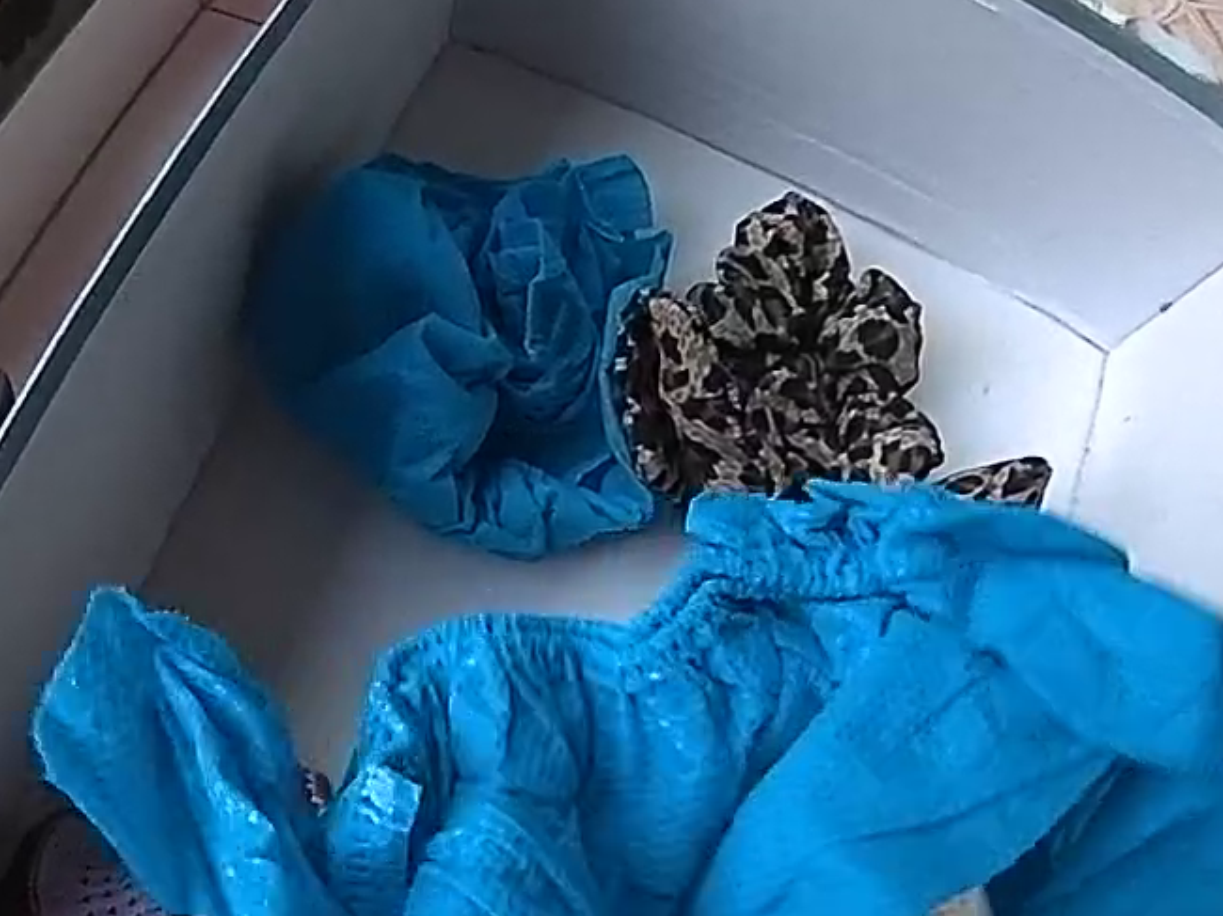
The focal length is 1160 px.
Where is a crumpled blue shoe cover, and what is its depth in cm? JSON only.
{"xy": [452, 343], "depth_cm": 20.8}
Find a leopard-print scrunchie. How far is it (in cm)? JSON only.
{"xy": [772, 379], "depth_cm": 23.9}
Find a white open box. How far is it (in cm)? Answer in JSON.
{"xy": [793, 42], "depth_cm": 23.2}
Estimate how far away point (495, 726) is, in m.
0.101
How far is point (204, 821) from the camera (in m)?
0.103
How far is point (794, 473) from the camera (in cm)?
23.6
